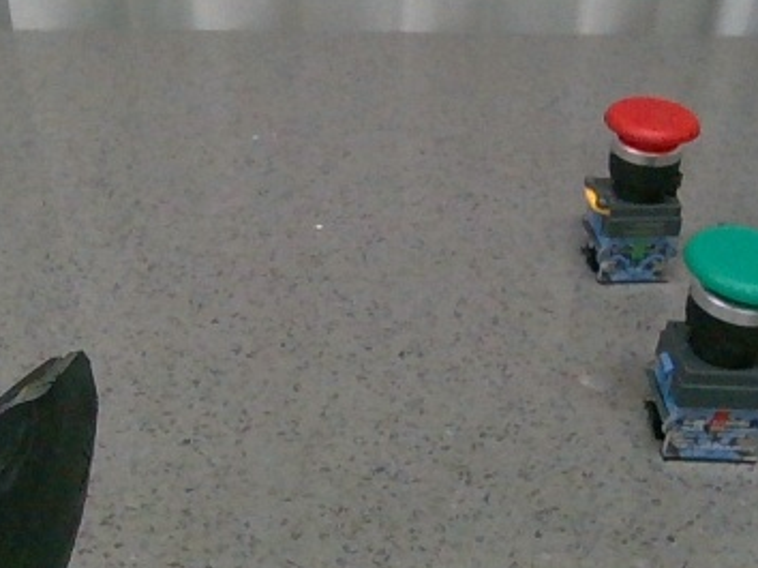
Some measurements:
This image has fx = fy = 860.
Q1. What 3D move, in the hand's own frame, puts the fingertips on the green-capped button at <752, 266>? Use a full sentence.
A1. In the end effector's own frame, reaching the green-capped button at <752, 266> takes a move of 11.3 cm to the right, 8.1 cm down and 13.7 cm forward.

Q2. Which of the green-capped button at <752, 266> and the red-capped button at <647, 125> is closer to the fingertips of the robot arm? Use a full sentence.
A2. Checking the green-capped button at <752, 266> against the red-capped button at <647, 125>, the one nearer my gripper is the green-capped button.

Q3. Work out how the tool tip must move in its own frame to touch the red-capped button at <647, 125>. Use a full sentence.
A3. The hand-frame displacement from the fingertips to the red-capped button at <647, 125> is 11.0 cm to the right, 7.9 cm down and 23.4 cm forward.

